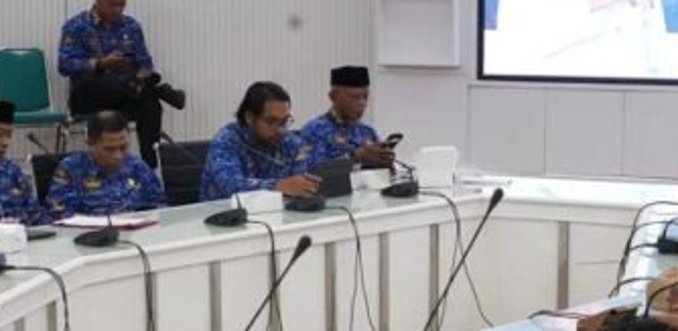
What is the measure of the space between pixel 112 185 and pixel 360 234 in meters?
0.89

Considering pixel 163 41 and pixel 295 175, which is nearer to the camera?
pixel 295 175

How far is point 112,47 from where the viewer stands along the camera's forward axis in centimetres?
1000

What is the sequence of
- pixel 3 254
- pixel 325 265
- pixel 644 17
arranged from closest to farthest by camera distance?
pixel 3 254 → pixel 325 265 → pixel 644 17

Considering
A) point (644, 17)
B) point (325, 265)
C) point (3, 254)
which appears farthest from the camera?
point (644, 17)

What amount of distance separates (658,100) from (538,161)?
0.70 m

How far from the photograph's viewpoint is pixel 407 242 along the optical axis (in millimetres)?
6508

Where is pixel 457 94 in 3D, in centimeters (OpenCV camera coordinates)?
(63, -38, 991)

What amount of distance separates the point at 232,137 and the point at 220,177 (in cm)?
19

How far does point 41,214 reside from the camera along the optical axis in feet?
20.8

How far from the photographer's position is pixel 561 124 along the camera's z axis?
32.1 feet

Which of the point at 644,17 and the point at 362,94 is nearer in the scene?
the point at 362,94

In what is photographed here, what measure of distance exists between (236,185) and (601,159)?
138 inches

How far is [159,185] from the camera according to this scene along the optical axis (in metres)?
6.63

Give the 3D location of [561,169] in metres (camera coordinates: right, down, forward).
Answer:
(1.17, 0.02, 9.82)

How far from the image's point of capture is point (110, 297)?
5.46 meters

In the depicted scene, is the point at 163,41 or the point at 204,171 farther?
the point at 163,41

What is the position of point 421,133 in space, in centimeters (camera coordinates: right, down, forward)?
(44, -17, 1000)

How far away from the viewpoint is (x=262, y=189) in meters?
6.57

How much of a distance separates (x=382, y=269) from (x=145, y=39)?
452 centimetres

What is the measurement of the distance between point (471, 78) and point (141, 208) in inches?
144

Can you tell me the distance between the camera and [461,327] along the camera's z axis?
22.2ft

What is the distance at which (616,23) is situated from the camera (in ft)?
31.7
